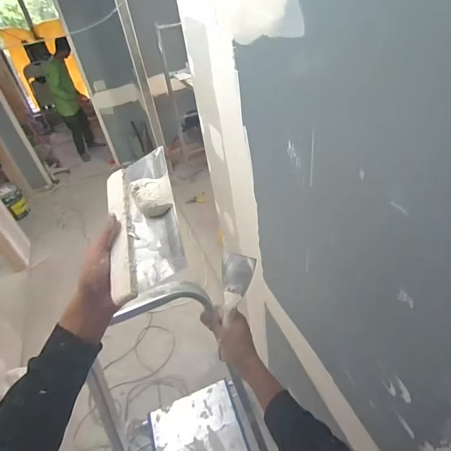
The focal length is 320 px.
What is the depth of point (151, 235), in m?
0.46
